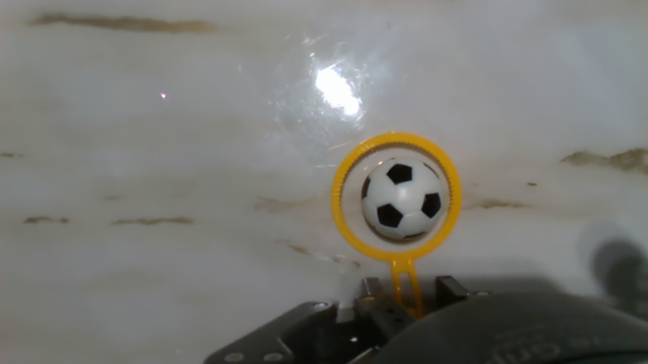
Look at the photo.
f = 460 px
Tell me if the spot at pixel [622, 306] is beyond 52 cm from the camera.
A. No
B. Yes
A

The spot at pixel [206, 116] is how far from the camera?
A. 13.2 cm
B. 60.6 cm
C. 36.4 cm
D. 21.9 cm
D

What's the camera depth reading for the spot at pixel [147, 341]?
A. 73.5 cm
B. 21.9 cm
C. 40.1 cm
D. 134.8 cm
B

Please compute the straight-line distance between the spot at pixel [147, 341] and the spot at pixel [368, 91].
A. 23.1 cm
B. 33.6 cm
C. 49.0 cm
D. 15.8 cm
D

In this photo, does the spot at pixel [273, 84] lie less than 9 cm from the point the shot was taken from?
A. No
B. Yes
A

